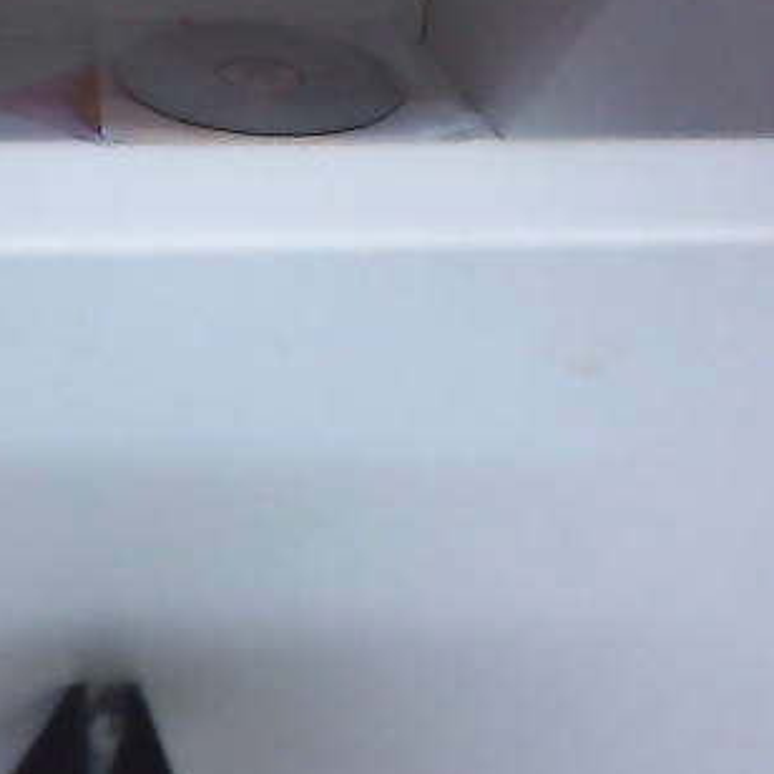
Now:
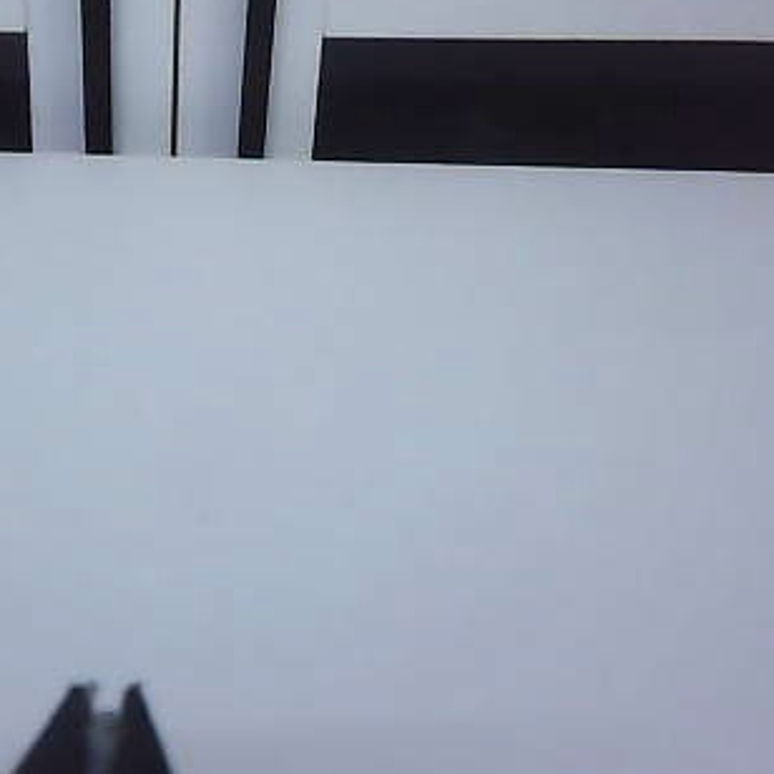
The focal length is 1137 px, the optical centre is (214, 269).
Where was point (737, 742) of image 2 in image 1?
out of view
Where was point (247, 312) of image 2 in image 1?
out of view
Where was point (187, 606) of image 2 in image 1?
out of view
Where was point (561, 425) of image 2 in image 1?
out of view
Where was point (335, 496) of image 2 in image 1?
out of view
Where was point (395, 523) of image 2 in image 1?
out of view
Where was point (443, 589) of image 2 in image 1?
out of view
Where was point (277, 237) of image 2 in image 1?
out of view
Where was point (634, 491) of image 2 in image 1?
out of view
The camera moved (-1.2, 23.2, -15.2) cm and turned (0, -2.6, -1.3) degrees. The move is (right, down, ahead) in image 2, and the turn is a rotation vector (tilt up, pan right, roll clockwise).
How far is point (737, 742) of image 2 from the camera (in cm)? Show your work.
In image 1: out of view, so can't triangulate
Depth by eye: about 24.9 cm
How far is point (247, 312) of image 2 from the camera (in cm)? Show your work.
In image 1: out of view, so can't triangulate
Depth by eye: about 40.3 cm
